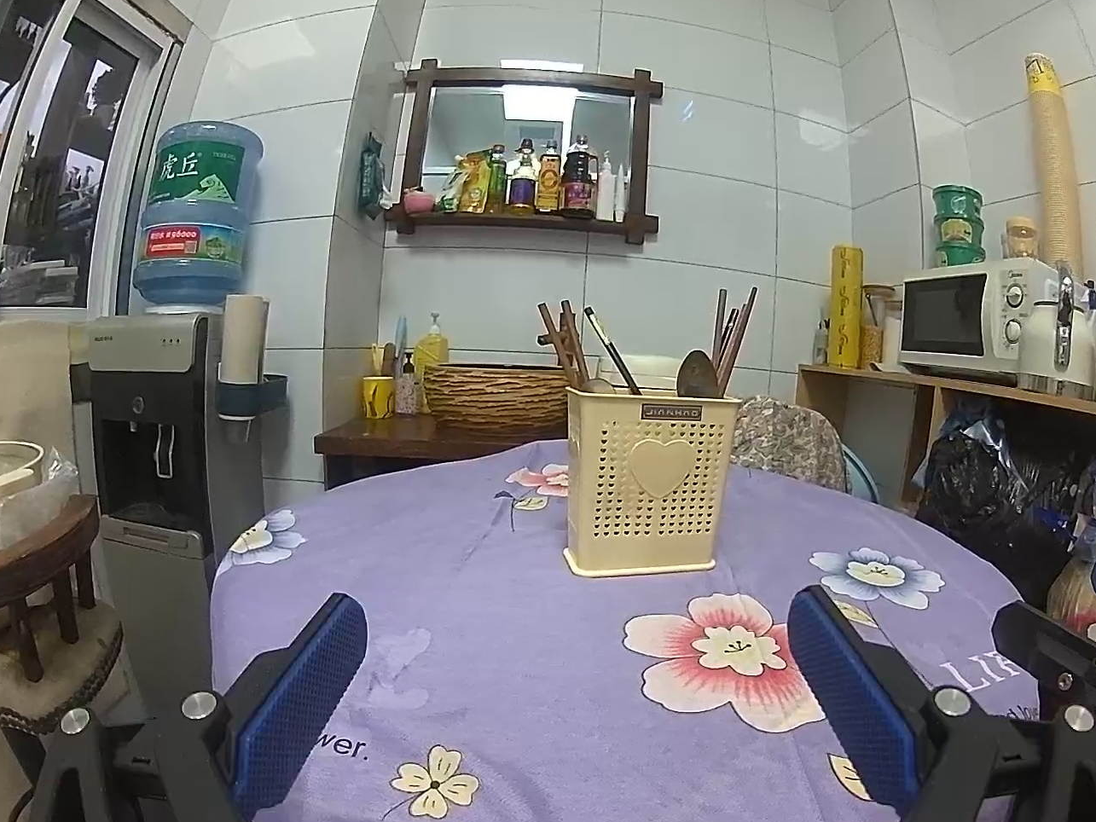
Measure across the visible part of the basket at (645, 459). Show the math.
Real size ~ 13.7 cm
Edges: (569, 482), (723, 491)
Apparent size = sqrt((723 - 569)**2 + (491 - 482)**2) = 154 px
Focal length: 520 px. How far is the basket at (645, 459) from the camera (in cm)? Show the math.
Distance = focal length * real size / apparent size = 520 * 13.7 / 154 = 46.3 cm
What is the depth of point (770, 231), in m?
1.480
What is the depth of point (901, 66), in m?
1.058
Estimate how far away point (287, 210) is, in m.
0.971
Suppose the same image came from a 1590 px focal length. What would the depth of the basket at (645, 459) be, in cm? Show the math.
Distance = focal length * real size / apparent size = 1590 * 13.7 / 154 = 141.4 cm
